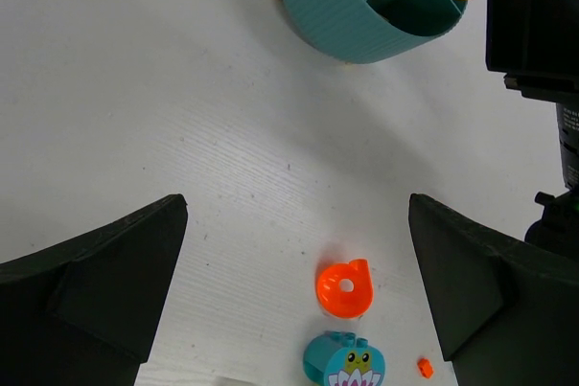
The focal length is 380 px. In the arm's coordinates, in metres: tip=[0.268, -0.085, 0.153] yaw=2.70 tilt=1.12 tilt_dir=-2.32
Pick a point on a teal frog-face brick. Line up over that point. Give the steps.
Teal frog-face brick: pixel (344, 362)
Where the gripper would land: (194, 207)
Gap right in the image ≈ 0.114 m
Gap up in the image ≈ -0.122 m
Image right, in the arm's axes = (cos(yaw), sin(yaw)) = (cos(2.70), sin(2.70)) = (-0.904, 0.427)
Image up, in the arm's axes = (-sin(yaw), cos(yaw)) = (-0.427, -0.904)
Move = gap right · image right + gap up · image up = 0.114 · (-0.904, 0.427) + (-0.122) · (-0.427, -0.904) = (-0.051, 0.159) m
Target = tip + move = (0.268, -0.085) + (-0.051, 0.159) = (0.217, 0.074) m
Length of the move = √((-0.051)² + 0.159²) = 0.167 m
Lined up to begin with (within 0.02 m)? 0.167 ≥ 0.02, so no
